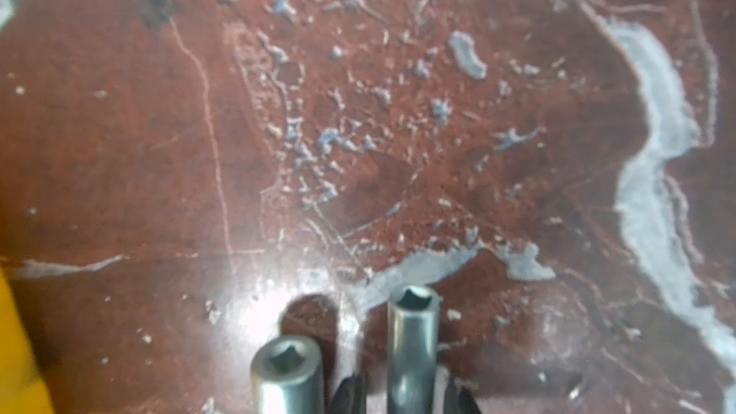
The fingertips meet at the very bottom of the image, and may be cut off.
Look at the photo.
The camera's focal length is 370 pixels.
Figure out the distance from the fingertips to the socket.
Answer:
1.0 centimetres
